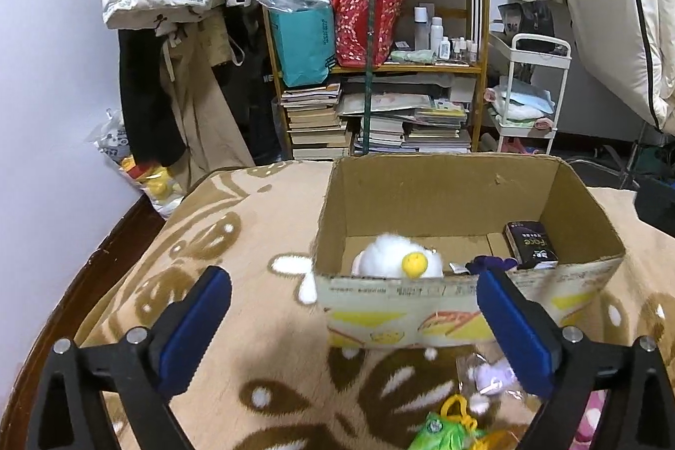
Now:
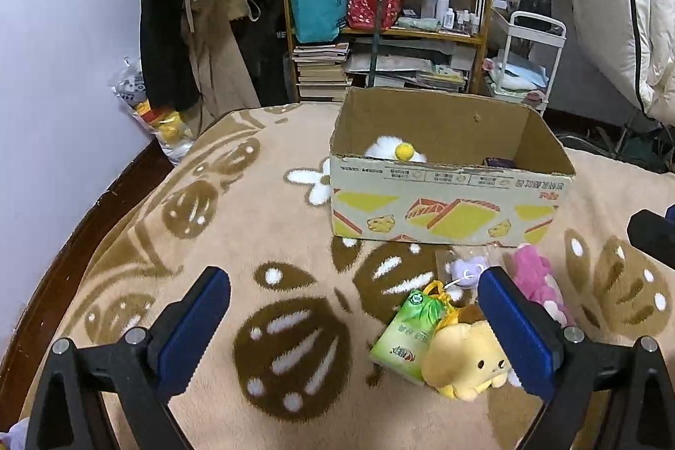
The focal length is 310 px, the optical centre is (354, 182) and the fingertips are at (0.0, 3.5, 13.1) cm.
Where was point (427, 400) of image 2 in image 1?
out of view
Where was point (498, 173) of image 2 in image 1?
[536, 274]
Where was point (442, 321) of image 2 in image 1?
out of view
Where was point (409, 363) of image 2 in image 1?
out of view
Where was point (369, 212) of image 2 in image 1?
[372, 327]
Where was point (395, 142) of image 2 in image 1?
[401, 247]
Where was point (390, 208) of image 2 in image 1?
[398, 323]
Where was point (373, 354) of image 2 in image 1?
out of view
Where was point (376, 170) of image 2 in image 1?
[377, 290]
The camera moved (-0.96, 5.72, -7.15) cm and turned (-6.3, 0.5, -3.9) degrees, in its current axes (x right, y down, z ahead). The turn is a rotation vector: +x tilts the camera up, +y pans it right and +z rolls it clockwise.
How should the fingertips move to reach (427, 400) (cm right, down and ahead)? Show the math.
Match in image 1: out of view, so can't triangulate
Depth ≈ 20.9 cm
Right of the camera ≈ 6.1 cm
Down from the camera ≈ 18.5 cm
Offset = (right, down, depth) - fingertips = (6.1, 18.5, 20.9) - (0.0, 3.5, 13.1) = (6.1, 15.0, 7.8) cm
Between the fingers? no
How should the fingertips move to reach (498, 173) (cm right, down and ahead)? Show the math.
Match in image 1: (536, 274)
Lens distortion: too large to triangulate
Depth ≈ 24.8 cm
Right of the camera ≈ 12.4 cm
Down from the camera ≈ -0.8 cm
Offset = (right, down, depth) - fingertips = (12.4, -0.8, 24.8) - (0.0, 3.5, 13.1) = (12.4, -4.3, 11.7) cm
Between the fingers? no
